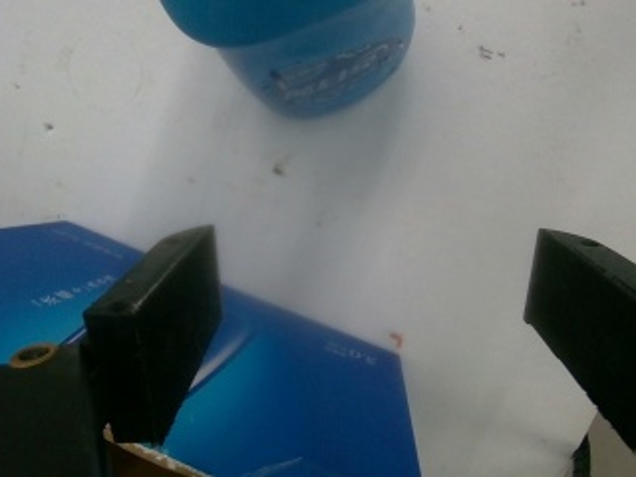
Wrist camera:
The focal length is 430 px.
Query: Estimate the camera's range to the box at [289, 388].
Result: Estimated at 7.8 inches.
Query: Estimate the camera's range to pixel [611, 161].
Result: Estimated at 10.1 inches.
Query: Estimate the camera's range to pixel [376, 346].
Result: Estimated at 11.2 inches.
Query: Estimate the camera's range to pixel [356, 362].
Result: Estimated at 9.9 inches.
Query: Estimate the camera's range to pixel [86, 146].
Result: Estimated at 11.3 inches.
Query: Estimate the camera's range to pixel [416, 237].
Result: Estimated at 10.8 inches.
